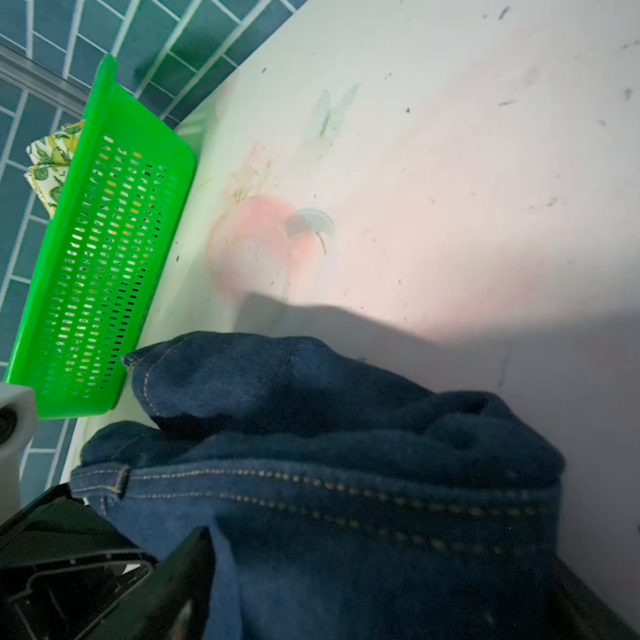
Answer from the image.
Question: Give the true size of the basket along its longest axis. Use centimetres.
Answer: about 30.9 centimeters

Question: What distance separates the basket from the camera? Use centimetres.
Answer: about 34.6 centimeters

